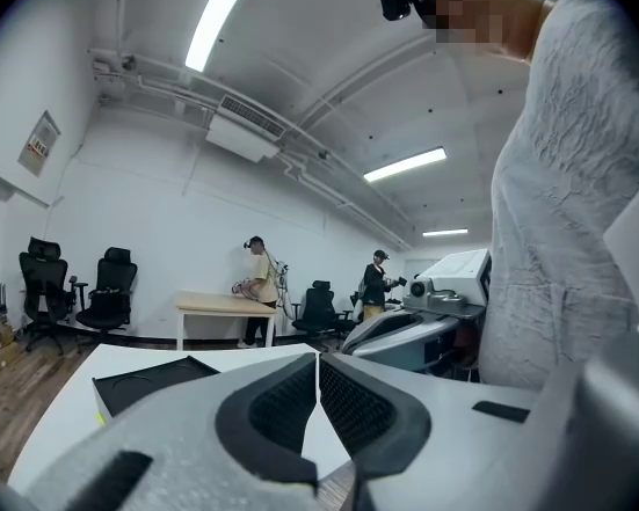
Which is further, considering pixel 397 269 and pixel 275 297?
pixel 397 269

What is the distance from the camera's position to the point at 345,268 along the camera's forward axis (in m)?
4.12

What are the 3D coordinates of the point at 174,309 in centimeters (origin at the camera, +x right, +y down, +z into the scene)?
(-188.3, 68.0, 181.5)

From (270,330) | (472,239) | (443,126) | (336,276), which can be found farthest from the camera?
(472,239)

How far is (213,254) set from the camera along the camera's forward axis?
2.24 metres

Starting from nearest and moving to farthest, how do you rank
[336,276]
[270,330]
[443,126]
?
[270,330] → [443,126] → [336,276]

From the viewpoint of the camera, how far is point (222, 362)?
0.51 metres

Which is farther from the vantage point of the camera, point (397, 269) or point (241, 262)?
point (397, 269)

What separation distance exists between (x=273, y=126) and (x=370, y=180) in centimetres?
162.2

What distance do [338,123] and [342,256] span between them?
8.800 ft

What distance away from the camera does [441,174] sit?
3205 millimetres

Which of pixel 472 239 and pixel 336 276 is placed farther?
pixel 472 239

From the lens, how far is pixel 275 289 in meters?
2.48

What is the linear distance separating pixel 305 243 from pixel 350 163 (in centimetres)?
194.3

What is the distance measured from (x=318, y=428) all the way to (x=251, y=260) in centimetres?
257.9

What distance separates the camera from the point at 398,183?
389.3 cm

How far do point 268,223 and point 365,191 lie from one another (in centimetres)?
267.9

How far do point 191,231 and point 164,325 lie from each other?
50.89 inches

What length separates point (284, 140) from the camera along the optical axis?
2.55 m

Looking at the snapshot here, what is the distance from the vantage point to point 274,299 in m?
2.42

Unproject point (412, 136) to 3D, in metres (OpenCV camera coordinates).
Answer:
(1.541, -2.017, 2.462)

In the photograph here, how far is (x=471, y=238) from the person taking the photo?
4603 millimetres

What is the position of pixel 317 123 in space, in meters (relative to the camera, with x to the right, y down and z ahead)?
(-0.027, -1.967, 2.292)
